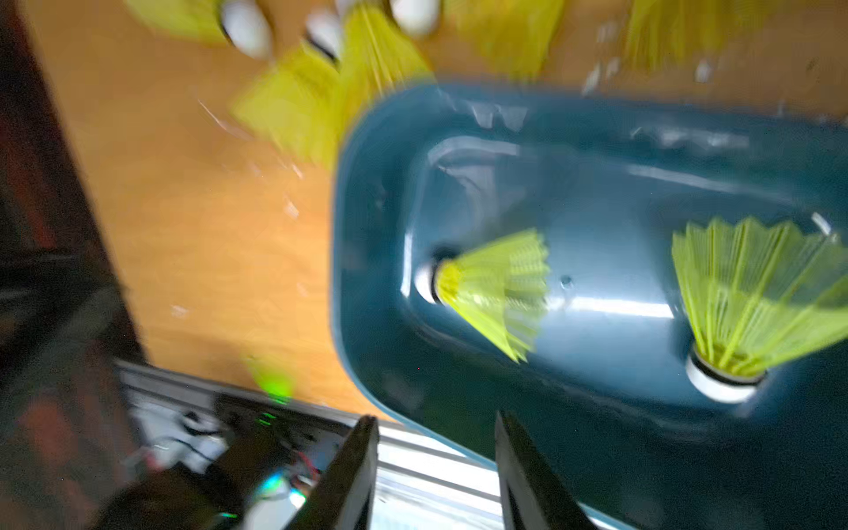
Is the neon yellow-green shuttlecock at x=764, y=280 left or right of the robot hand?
In the photo, the neon yellow-green shuttlecock at x=764, y=280 is found to the right of the gripper.
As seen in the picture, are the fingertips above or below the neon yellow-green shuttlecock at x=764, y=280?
The fingertips appear below the neon yellow-green shuttlecock at x=764, y=280 in the picture.
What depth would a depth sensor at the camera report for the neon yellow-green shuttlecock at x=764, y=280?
The range from the camera to the neon yellow-green shuttlecock at x=764, y=280 is 13.7 cm.
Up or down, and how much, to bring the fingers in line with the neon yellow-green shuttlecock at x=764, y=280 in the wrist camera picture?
In gripper coordinates, the vertical delta from the gripper's pointing axis to the neon yellow-green shuttlecock at x=764, y=280 is 2.0 cm up.
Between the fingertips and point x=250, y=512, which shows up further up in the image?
In the image, the fingertips appear further up.
